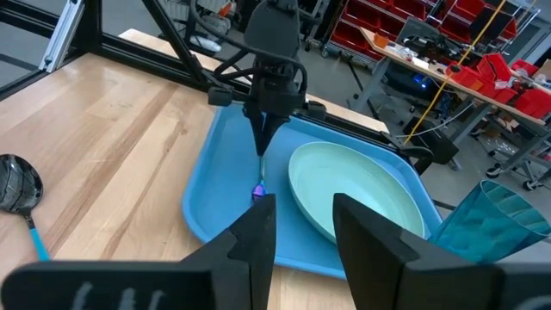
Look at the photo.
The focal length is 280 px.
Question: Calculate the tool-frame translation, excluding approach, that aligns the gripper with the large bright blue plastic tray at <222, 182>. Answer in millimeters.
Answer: left by 89 mm, then down by 121 mm

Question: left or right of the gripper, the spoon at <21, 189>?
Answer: left

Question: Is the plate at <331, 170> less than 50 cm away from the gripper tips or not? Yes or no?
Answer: yes

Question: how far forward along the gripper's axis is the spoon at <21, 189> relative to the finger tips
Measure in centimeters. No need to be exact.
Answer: 14 cm

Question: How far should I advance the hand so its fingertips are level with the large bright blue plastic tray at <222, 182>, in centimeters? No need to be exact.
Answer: 27 cm

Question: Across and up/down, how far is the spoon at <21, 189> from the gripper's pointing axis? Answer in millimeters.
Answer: left by 258 mm, then down by 70 mm

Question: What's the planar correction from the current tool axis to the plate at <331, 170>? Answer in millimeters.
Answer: right by 91 mm, then down by 151 mm

